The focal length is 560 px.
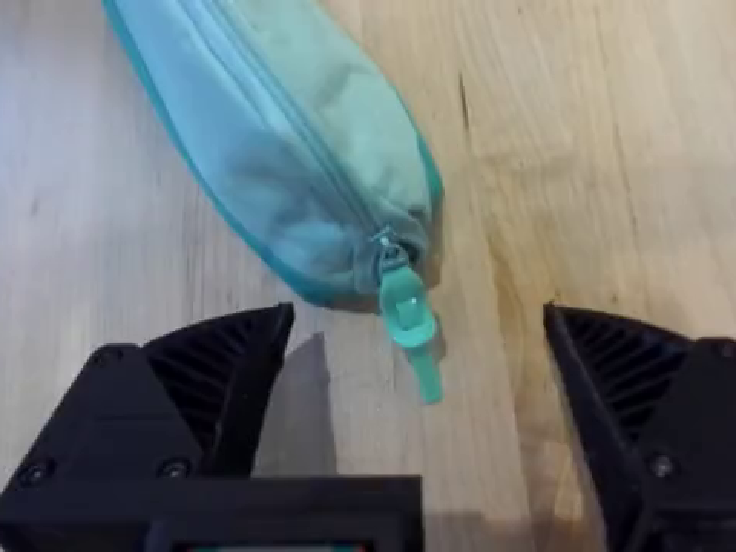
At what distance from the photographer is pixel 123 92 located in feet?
0.972

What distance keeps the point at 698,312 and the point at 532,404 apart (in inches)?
3.02

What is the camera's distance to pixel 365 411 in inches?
8.99

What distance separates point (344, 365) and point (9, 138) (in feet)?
0.698

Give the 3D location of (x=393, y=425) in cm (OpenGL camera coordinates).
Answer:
(1.0, -6.0, -22.5)

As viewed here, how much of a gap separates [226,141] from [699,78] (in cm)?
21.0

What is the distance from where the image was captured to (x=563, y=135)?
247 mm

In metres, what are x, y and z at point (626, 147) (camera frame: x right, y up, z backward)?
(0.115, 0.057, -0.240)

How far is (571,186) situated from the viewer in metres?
0.240

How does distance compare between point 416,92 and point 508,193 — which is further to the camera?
point 416,92

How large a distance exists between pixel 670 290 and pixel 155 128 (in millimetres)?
251

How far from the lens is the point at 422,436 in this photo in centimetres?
22.2

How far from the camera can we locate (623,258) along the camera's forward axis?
227 mm

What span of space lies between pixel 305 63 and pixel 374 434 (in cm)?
14.1

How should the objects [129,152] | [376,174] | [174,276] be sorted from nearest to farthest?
[376,174]
[174,276]
[129,152]

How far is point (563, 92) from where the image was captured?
0.253 meters

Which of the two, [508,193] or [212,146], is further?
[508,193]

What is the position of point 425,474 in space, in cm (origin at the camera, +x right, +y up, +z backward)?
(2.2, -7.7, -21.7)

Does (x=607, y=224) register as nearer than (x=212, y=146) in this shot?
No

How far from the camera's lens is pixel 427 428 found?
0.729ft

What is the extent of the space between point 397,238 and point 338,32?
0.091 meters

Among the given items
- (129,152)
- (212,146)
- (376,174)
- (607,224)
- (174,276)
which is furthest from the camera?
(129,152)

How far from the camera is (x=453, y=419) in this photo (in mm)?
221
